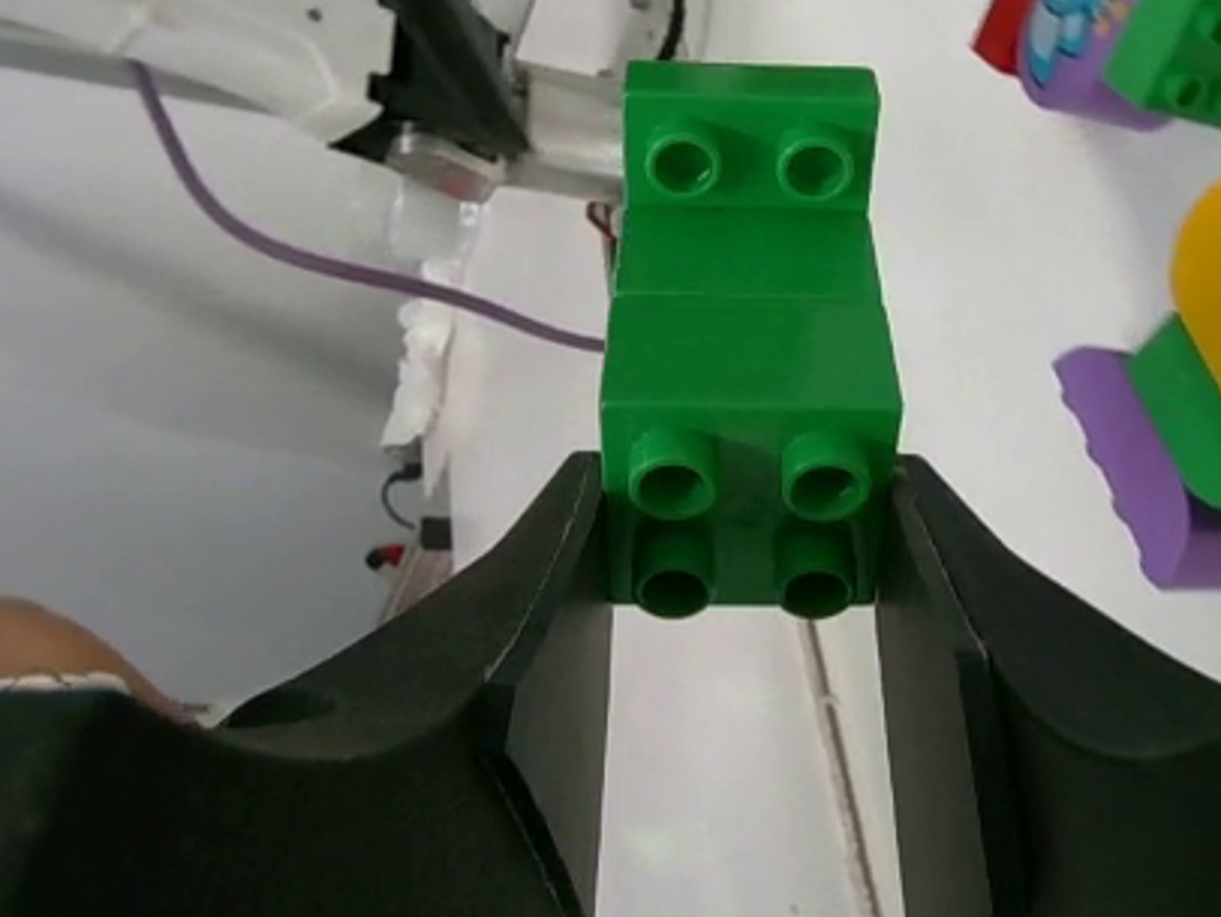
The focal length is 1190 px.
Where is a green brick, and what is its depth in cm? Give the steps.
Location: (720, 133)
Edges: (627, 138), (873, 138)
Apparent size = 873 − 627 = 246 px
True size ≈ 3.0 cm
Depth = focal length × true size ÷ apparent size = 1190 × 3.0 ÷ 246 = 14.5 cm
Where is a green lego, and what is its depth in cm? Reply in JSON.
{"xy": [1213, 25], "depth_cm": 26.3}
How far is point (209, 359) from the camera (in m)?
1.267
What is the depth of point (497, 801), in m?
0.075
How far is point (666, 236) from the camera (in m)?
0.145
